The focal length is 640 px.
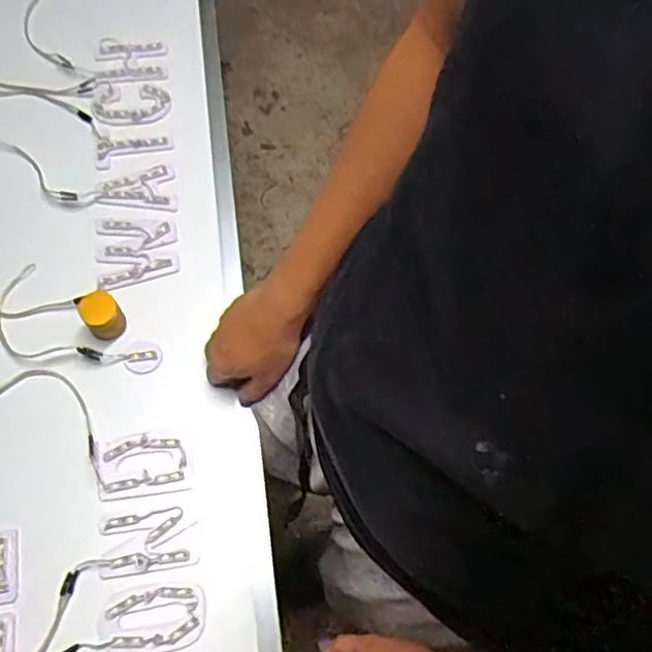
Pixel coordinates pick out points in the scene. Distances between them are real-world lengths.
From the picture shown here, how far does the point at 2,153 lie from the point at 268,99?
111.1 centimetres

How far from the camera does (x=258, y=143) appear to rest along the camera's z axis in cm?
166.0

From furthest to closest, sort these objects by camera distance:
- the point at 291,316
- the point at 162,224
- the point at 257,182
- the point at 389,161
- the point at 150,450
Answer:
1. the point at 257,182
2. the point at 162,224
3. the point at 150,450
4. the point at 291,316
5. the point at 389,161

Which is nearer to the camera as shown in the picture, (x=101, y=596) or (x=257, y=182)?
(x=101, y=596)

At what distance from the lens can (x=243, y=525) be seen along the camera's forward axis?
559mm

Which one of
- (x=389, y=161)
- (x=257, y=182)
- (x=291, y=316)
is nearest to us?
(x=389, y=161)

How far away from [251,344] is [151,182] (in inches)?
10.00

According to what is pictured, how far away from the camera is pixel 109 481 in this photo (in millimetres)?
568

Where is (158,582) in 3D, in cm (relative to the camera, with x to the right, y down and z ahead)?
(-13.8, 21.0, 52.9)

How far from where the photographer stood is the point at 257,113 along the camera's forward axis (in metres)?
1.68

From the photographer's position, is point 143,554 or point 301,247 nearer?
point 301,247

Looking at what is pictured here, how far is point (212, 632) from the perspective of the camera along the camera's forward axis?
1.712 feet

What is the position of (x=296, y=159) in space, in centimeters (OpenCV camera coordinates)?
(-7.6, -43.0, 166.4)

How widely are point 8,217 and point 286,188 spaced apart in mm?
1026

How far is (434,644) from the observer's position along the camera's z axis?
17.46 inches

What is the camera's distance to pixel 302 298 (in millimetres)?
490

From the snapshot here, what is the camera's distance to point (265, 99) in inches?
66.95

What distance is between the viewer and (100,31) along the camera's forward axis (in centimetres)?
88.8

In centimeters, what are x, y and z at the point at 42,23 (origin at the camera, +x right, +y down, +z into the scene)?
(-36.4, -39.0, 82.9)

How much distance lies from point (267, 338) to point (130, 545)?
212 millimetres

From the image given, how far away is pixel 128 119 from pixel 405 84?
406mm

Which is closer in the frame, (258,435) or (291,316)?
(291,316)

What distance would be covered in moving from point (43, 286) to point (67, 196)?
9.7 cm
